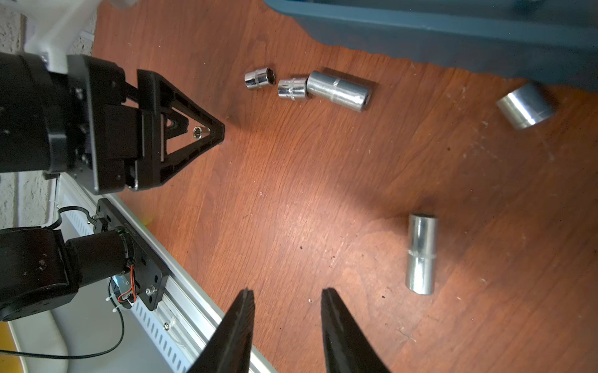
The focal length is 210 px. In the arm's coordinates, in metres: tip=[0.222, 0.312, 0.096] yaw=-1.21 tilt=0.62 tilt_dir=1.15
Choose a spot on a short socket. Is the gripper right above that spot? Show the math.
Short socket: pixel (260, 78)
Going straight down, the gripper lands at: (341, 246)
Offset right in the picture ≈ -0.072 m
Offset up in the picture ≈ 0.136 m
Picture right, in the arm's axes = (cos(yaw), sin(yaw)) = (cos(-1.21), sin(-1.21)) = (0.353, -0.936)
Picture up, in the arm's axes = (-sin(yaw), cos(yaw)) = (0.936, 0.353)
Move = offset right · picture right + offset up · picture up = -0.072 · (0.353, -0.936) + 0.136 · (0.936, 0.353) = (0.102, 0.115) m
New position = tip + move = (0.222, 0.312) + (0.102, 0.115) = (0.324, 0.427) m
Length of the move = √(0.102² + 0.115²) = 0.154 m
Lined up (within 0.02 m)? 0.154 ≥ 0.02, so no
